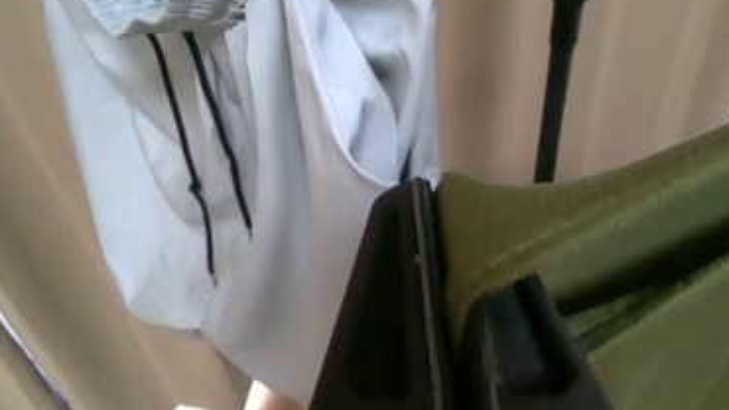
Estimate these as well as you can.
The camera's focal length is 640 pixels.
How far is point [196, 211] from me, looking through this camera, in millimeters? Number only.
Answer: 559
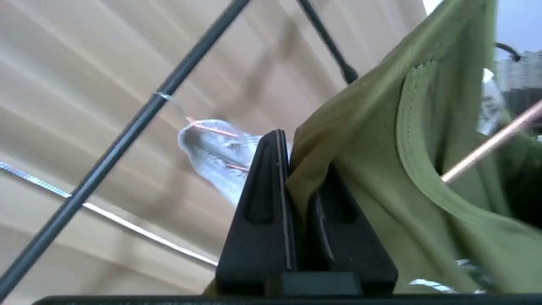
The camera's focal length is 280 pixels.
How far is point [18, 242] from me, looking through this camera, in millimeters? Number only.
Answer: 528
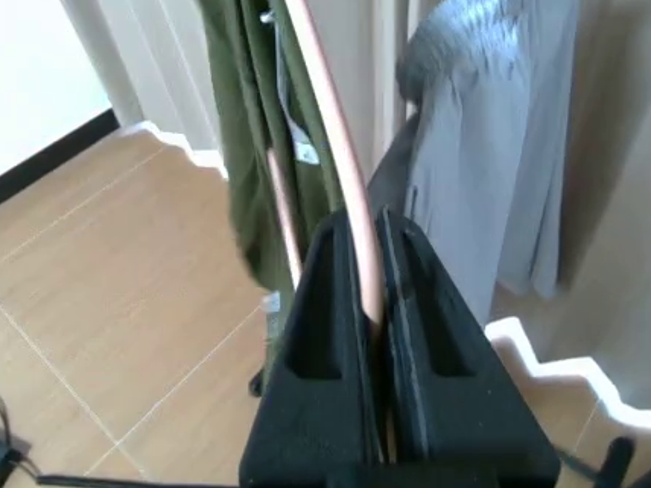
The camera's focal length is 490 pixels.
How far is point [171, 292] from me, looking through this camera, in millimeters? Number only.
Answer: 1365
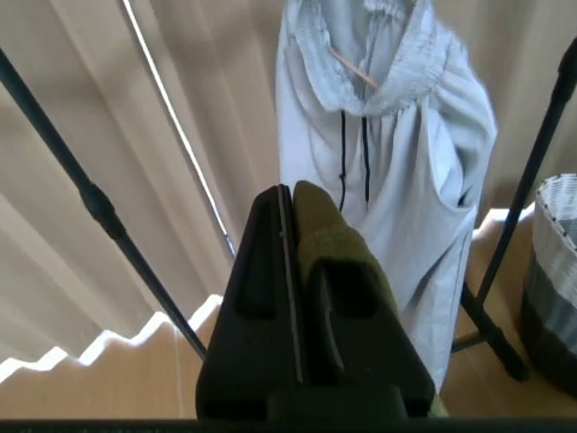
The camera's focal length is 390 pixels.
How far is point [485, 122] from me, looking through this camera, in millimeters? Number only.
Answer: 281
